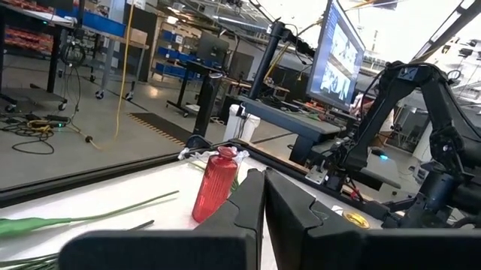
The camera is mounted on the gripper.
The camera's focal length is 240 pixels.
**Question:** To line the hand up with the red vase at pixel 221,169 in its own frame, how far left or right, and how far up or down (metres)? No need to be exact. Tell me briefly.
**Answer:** The gripper should go 0.05 m left and 0.13 m down.

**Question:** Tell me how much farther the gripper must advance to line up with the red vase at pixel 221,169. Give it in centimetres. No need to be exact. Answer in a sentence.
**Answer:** In the gripper's forward direction, the gap from the tips to the red vase at pixel 221,169 measures 25 cm.

